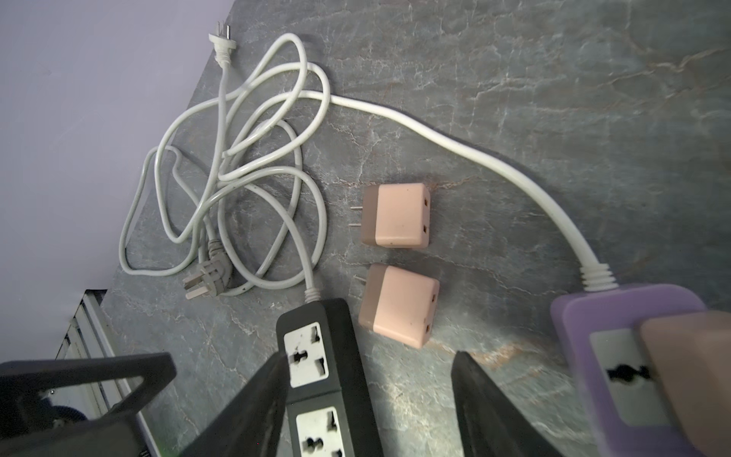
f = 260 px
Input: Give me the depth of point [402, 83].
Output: About 9.0 inches.
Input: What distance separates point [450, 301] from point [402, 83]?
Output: About 6.9 inches.
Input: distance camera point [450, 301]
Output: About 6.9 inches.
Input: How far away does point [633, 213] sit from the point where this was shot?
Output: About 5.6 inches.
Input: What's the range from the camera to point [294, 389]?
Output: About 7.1 inches.
